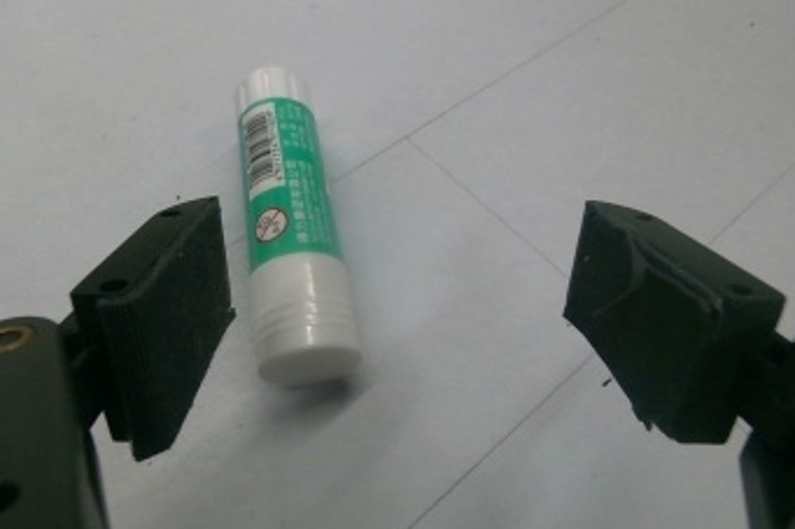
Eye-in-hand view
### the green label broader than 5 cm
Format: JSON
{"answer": false}

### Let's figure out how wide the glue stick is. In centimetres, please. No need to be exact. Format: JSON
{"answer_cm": 2}

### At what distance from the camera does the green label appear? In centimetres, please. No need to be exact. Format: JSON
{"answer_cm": 13}

